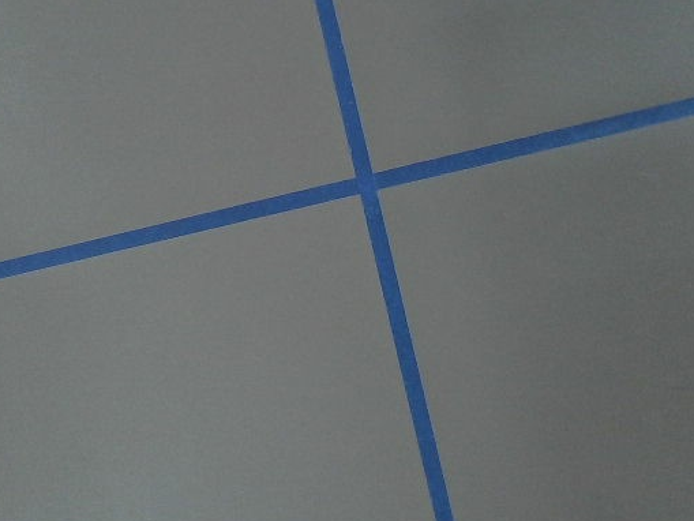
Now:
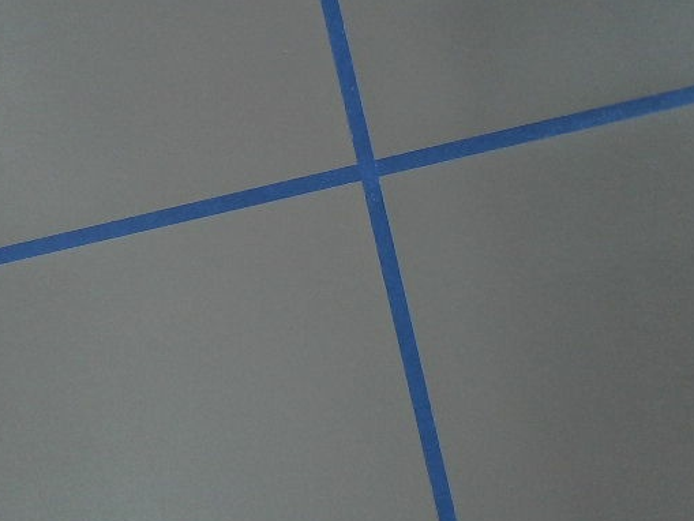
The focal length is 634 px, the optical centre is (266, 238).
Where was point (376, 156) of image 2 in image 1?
[375, 169]
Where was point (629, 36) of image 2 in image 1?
[625, 49]
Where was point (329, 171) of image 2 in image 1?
[328, 184]
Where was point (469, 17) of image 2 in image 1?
[467, 30]
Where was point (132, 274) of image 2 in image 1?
[133, 288]
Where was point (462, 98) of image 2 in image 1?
[460, 112]
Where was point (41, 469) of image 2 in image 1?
[44, 481]
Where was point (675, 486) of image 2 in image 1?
[673, 495]
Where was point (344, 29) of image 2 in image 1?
[342, 43]
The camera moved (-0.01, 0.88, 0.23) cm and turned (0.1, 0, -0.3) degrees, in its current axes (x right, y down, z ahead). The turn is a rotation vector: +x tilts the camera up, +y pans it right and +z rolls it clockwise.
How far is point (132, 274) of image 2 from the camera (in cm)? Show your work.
Match in image 1: (133, 288)
Lens distortion: small
Without the rotation = (133, 288) rotated by (-0.1, 0, 0.3) degrees = (133, 288)
Shift in y = 288 - 274 = 14 px
Pixels from centre = 288 - 238 = 50 px
Depth = (focal length * move down - pixels from centre * move ahead) / shift = (634 * 0.88 - 50 * 0.23) / 14 = (557.92 - 11.5) / 14 = 546.42 / 14 = 39.0 cm
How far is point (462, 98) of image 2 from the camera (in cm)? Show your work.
Match in image 1: (460, 112)
Lens distortion: small
Without the rotation = (460, 112) rotated by (-0.1, 0, 0.3) degrees = (461, 114)
Shift in y = 114 - 98 = 16 px
Pixels from centre = 114 - 238 = -124 px
Depth = (focal length * move down - pixels from centre * move ahead) / shift = (634 * 0.88 - (-124) * 0.23) / 16 = (557.92 - (-28.52)) / 16 = 586.44 / 16 = 36.7 cm
